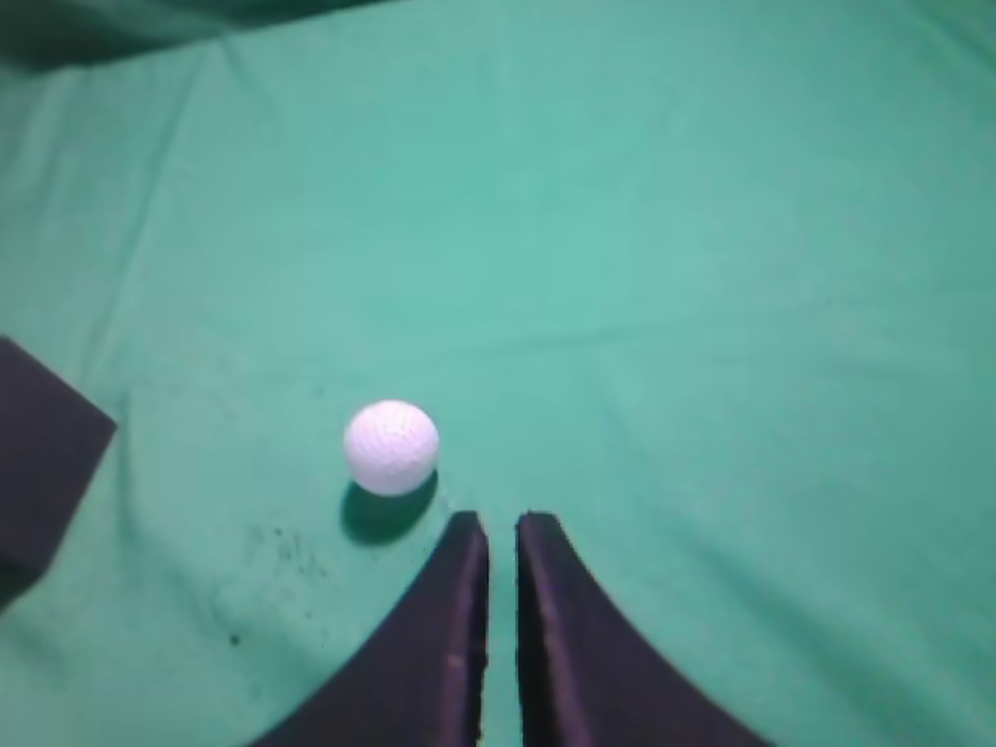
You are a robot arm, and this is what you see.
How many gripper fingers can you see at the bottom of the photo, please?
There are two gripper fingers.
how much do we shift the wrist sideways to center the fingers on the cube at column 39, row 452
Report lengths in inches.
Left: 7.7 inches.
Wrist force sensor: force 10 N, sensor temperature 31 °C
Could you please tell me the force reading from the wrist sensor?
It reads 10 N.
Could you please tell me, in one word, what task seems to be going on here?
Grasping
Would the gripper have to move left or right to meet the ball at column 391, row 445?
Left.
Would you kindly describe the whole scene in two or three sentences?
A small, pale, round ball rests on a slightly wrinkled green cloth. Part of a dark, box-like object can be seen at the left edge. Dark gripper fingers reach in from the bottom of the view.
